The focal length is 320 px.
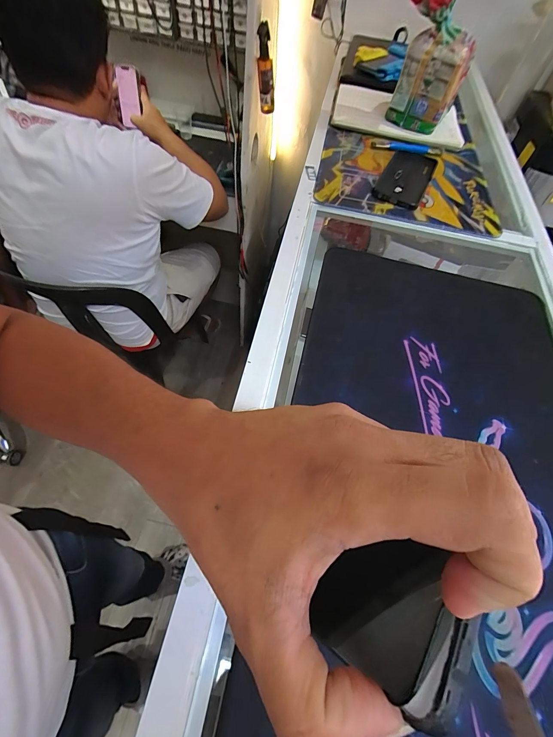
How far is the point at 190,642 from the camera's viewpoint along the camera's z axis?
0.22 m

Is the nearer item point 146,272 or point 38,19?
point 38,19

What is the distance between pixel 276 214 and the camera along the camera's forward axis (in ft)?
4.50

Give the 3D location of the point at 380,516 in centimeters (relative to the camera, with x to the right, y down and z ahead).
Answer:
(3.2, 4.5, 9.6)

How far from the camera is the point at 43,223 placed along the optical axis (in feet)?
2.22

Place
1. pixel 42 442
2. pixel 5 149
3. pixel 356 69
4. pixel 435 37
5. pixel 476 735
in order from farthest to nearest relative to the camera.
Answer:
pixel 42 442 → pixel 356 69 → pixel 5 149 → pixel 435 37 → pixel 476 735

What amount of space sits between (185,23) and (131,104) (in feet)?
0.79

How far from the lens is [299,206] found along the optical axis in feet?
1.56

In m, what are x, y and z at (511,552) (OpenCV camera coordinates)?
(0.062, 0.048, 0.084)

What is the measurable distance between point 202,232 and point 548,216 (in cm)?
110.0

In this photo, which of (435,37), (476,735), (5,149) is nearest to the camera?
(476,735)

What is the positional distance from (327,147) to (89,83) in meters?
0.47

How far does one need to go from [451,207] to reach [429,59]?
0.26 m

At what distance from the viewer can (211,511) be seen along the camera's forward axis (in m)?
0.13

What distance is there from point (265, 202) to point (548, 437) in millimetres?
1281

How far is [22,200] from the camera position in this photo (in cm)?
66.1

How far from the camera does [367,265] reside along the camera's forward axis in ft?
1.40

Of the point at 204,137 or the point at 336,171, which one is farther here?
the point at 204,137

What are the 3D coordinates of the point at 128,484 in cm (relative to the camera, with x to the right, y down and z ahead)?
(-58.3, 45.8, 125.3)

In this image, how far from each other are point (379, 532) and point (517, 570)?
35mm

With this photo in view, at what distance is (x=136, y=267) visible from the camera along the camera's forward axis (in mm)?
799

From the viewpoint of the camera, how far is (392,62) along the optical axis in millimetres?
679

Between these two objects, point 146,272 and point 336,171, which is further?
point 146,272
